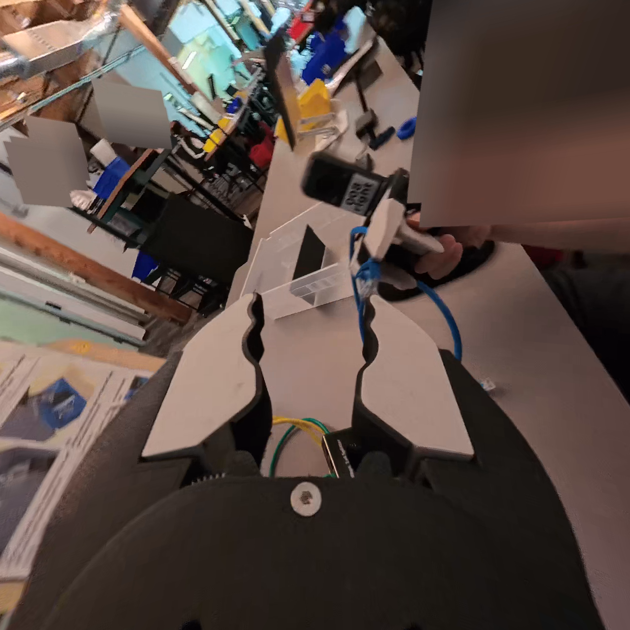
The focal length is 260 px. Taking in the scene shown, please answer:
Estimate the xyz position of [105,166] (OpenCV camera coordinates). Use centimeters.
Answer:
(-155.3, -109.8, 195.9)

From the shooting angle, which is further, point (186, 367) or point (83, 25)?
point (83, 25)

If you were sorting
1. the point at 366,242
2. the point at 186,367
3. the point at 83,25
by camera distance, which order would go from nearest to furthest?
the point at 186,367
the point at 366,242
the point at 83,25

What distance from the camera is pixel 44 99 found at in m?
4.40

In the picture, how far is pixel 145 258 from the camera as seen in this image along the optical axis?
2.18 m

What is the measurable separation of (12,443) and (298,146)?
1.47 m

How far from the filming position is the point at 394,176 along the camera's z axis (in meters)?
0.24

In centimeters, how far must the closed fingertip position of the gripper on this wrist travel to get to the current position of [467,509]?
10.8

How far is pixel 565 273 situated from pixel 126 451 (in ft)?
1.94

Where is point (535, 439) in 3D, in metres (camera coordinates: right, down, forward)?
(0.213, 0.121, 0.256)

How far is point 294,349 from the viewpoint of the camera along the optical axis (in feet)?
1.81

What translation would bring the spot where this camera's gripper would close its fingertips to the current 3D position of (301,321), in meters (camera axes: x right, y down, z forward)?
(-0.030, 0.024, 0.442)

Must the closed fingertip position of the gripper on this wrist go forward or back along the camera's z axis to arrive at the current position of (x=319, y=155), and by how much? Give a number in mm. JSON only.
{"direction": "forward", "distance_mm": 118}

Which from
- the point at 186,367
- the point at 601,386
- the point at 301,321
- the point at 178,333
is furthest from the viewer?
the point at 178,333

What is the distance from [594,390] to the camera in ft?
0.81

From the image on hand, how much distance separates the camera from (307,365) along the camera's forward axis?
1.653 feet

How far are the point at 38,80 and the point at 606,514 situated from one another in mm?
6766

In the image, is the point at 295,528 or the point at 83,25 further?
the point at 83,25

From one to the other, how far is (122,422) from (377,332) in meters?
0.08

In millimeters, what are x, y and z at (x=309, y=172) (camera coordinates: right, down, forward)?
(-6, -146, 270)

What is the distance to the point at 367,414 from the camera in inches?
2.75

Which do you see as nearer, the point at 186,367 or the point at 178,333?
the point at 186,367

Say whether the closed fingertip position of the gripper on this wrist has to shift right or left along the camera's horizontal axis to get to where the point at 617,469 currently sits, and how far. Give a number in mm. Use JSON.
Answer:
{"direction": "right", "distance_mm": 248}

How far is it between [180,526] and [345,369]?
16.05 inches

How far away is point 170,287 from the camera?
4.52 m

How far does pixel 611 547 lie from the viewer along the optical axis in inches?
7.89

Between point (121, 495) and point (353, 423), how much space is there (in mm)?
56
